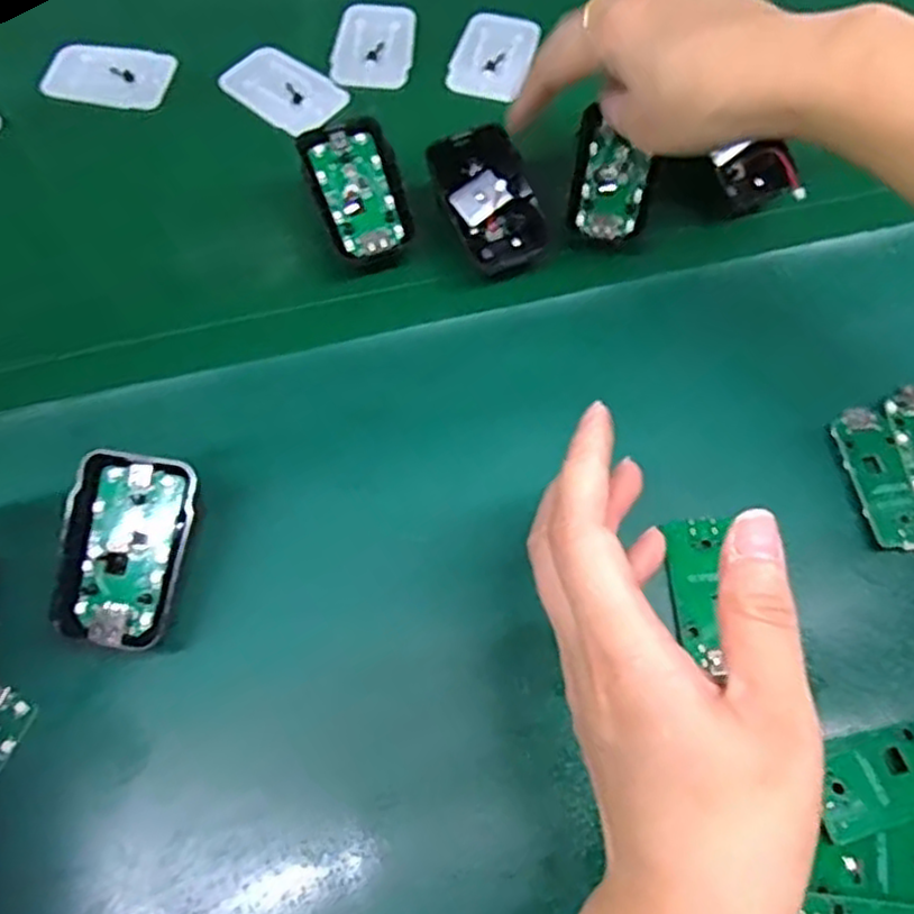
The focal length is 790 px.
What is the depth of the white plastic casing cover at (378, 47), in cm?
46.2
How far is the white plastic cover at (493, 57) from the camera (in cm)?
46.1
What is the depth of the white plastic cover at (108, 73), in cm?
44.7
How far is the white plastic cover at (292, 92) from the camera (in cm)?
44.2
